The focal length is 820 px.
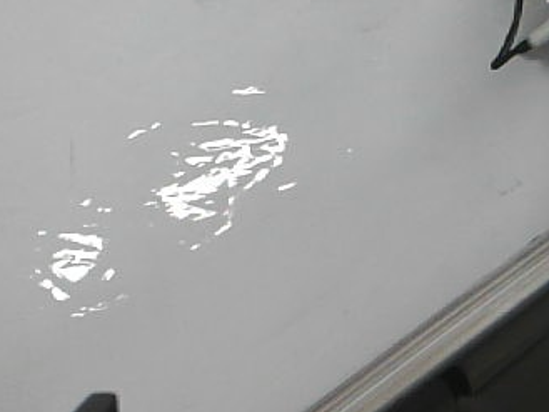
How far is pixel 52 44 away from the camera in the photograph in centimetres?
28.4

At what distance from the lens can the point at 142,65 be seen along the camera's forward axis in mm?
295

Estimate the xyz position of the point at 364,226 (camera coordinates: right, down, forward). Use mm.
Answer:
(36, 8, 324)

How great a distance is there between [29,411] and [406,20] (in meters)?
0.20

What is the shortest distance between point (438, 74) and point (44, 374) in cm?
19.1

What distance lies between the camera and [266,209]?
1.019 feet

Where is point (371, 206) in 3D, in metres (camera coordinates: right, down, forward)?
(0.038, 0.000, 0.325)

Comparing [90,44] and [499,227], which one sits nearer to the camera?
[90,44]

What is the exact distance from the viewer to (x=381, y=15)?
0.33 metres

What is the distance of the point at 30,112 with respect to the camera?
28.1 centimetres

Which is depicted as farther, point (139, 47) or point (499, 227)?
point (499, 227)

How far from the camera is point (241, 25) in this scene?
1.009 feet

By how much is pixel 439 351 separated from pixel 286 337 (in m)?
0.07

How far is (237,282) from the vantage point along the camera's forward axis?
0.31m

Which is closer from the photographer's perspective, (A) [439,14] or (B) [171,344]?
(B) [171,344]

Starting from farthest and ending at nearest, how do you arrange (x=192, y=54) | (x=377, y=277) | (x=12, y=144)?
(x=377, y=277)
(x=192, y=54)
(x=12, y=144)

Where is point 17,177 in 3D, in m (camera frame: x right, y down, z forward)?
(-0.087, -0.010, 0.279)

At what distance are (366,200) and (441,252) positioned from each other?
0.04 m

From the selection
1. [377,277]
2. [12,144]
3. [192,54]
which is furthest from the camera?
[377,277]

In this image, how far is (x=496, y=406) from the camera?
20.24 inches

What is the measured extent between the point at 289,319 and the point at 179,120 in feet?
0.28

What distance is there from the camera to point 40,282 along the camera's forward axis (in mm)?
282

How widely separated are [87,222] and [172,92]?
0.183 feet
